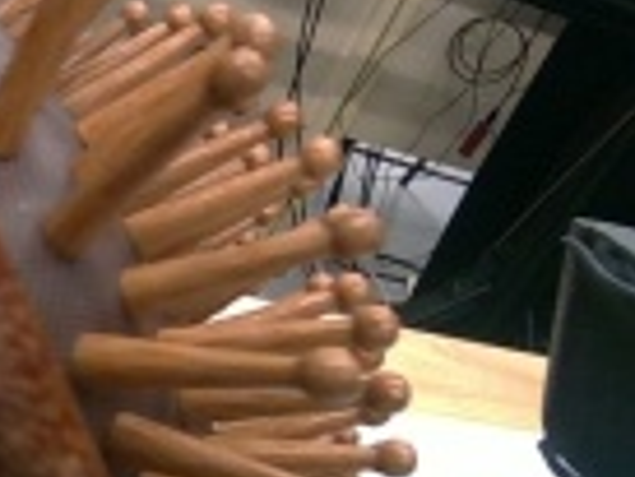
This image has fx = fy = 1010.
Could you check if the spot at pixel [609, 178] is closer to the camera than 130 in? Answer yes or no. yes
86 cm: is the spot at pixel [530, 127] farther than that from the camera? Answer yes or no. yes
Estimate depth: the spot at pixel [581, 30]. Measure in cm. 136.5 cm
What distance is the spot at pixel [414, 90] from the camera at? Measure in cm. 166.2 cm
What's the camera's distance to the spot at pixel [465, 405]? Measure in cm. 51.1 cm
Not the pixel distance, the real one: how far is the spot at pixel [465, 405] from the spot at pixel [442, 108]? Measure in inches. 48.4 in
